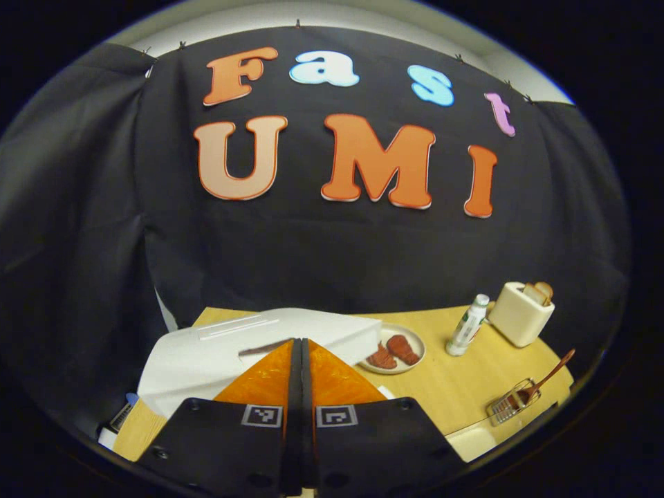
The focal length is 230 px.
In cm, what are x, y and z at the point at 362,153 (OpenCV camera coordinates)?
(9.9, -32.5, 60.6)

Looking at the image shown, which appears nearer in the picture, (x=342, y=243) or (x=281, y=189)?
(x=281, y=189)

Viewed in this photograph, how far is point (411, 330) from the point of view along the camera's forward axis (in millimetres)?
553

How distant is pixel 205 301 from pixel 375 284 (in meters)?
0.68

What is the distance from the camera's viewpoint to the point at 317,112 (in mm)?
557

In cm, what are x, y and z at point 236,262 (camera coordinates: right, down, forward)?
(-32.8, 5.3, 71.4)

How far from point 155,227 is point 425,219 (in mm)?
967

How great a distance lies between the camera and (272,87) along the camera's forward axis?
0.52 meters

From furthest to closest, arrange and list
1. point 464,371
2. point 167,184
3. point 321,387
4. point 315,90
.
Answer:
1. point 167,184
2. point 315,90
3. point 464,371
4. point 321,387

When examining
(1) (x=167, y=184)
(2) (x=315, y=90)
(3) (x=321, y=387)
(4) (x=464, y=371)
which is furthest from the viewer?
(1) (x=167, y=184)

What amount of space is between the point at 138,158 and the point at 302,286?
846 mm

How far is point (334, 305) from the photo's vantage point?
2.565ft

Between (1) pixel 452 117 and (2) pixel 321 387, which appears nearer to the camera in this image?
(2) pixel 321 387

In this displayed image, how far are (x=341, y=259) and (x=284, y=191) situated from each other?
30.5cm

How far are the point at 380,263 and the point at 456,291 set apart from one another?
0.38 m

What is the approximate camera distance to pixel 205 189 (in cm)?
62.6

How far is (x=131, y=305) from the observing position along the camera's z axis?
20.82 inches

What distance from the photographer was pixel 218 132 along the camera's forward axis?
0.56m

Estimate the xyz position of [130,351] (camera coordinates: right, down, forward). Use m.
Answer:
(-0.724, 0.437, 0.470)

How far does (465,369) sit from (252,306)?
76.5 cm

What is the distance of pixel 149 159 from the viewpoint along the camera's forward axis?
539 mm

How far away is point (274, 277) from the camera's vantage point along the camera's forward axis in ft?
2.42
